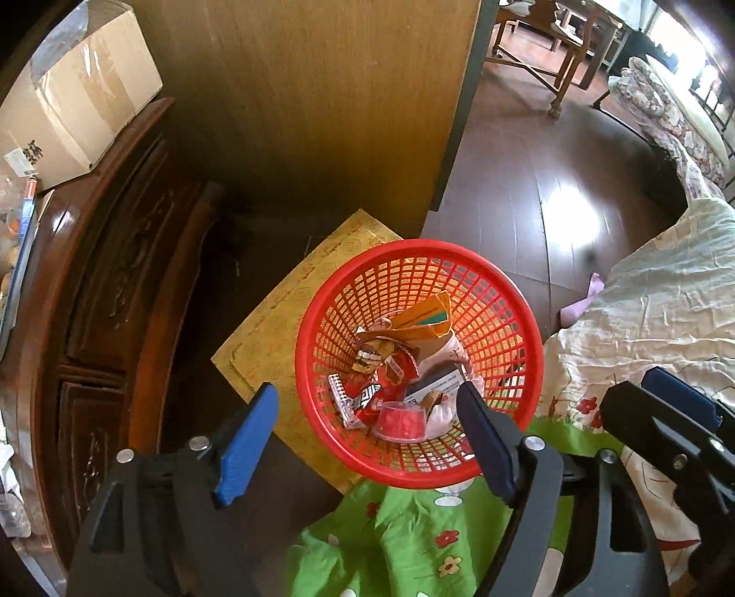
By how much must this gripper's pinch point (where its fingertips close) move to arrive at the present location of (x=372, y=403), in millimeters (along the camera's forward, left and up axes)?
(137, -5, -53)

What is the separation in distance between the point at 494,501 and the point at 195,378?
2.064ft

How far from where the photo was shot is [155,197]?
0.990 feet

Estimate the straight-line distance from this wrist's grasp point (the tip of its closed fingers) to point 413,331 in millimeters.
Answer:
147

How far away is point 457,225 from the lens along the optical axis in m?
0.667

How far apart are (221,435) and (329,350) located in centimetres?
20.8

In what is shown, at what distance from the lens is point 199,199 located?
410 mm

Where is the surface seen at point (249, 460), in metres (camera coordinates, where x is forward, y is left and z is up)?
(0.072, 0.035, -0.044)

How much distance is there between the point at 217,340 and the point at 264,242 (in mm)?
258

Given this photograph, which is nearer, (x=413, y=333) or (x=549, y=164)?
(x=413, y=333)

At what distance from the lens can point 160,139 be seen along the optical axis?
268mm

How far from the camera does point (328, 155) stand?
1.467ft

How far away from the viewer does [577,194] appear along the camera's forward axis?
71.0 cm

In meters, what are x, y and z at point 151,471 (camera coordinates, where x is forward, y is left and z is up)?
(0.049, 0.056, -0.041)

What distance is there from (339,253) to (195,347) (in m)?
0.419

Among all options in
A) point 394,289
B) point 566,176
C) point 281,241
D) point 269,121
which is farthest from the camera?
point 566,176

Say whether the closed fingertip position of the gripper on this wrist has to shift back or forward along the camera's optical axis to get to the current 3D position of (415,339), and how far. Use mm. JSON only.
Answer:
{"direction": "forward", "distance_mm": 149}

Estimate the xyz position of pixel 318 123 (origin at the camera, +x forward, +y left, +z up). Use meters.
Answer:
(0.377, 0.078, 0.302)

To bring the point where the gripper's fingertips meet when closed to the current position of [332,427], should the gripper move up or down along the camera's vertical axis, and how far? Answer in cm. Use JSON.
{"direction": "down", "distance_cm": 5.7}

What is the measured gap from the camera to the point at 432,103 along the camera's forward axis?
30.5 cm

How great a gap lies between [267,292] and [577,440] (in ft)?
2.043

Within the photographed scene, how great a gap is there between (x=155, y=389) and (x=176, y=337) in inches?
3.81

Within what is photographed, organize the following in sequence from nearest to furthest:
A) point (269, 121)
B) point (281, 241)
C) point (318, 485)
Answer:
point (269, 121) → point (318, 485) → point (281, 241)

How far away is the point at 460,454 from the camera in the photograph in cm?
21.8

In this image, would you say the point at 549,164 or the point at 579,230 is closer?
the point at 579,230

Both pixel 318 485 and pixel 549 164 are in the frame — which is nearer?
pixel 318 485

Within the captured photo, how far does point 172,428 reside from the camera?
0.526m
